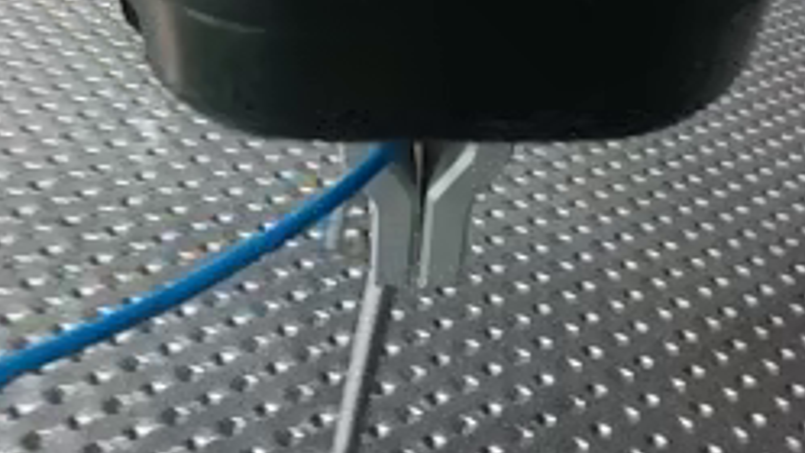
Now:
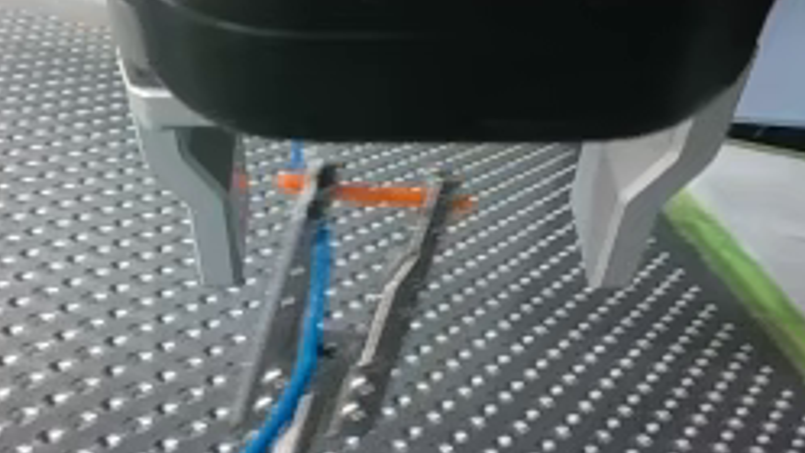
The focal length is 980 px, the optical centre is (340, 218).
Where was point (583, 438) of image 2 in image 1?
[769, 310]
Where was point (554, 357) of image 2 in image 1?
[763, 229]
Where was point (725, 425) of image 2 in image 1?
out of view
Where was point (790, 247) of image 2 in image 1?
out of view
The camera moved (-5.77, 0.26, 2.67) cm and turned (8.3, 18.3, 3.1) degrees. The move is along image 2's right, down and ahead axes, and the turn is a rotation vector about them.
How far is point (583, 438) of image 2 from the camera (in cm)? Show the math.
In image 1: (769, 310)
Lens distortion: small
With the camera's turn undone = (769, 310) rotated by (-8.3, -18.3, -3.1) degrees = (444, 430)
Disparity in x = 444 - 583 = -139 px
Pixels from centre = 444 - 340 = 104 px
Depth = (focal length · move right - pixels from centre · move ahead) / disparity = (980 · (-5.77) - 104 · 2.67) / (-139) = (-5654.6 - 277.68) / (-139) = -5932.28 / (-139) = 42.7 cm
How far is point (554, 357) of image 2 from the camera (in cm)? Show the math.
In image 1: (763, 229)
Lens distortion: small
With the camera's turn undone = (763, 229) rotated by (-8.3, -18.3, -3.1) degrees = (432, 353)
Disparity in x = 432 - 554 = -122 px
Pixels from centre = 432 - 340 = 92 px
Depth = (focal length · move right - pixels from centre · move ahead) / disparity = (980 · (-5.77) - 92 · 2.67) / (-122) = (-5654.6 - 245.64) / (-122) = -5900.24 / (-122) = 48.4 cm
